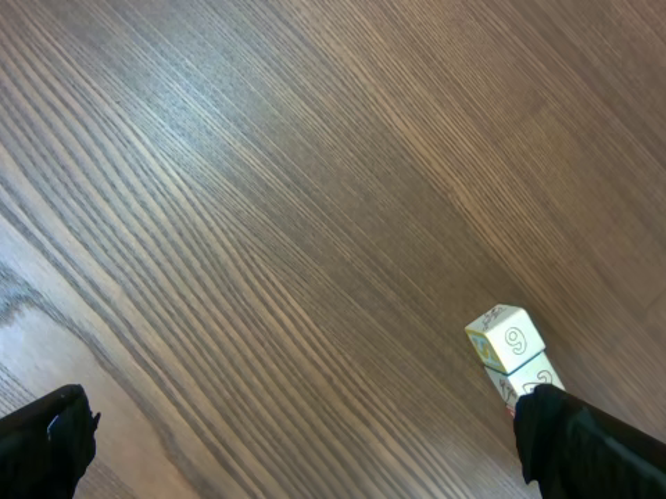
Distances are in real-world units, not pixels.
Question: Give me the direct distance from point (583,130) to point (558,45).
Answer: Around 6 centimeters.

Question: Give me the direct distance from point (437,259) to point (138,82).
Answer: Around 22 centimeters.

Question: Give me the direct distance from point (636,455) to point (124,228).
Answer: Around 26 centimeters.

Question: What's the camera's distance to point (558,45)?
Answer: Around 32 centimeters.

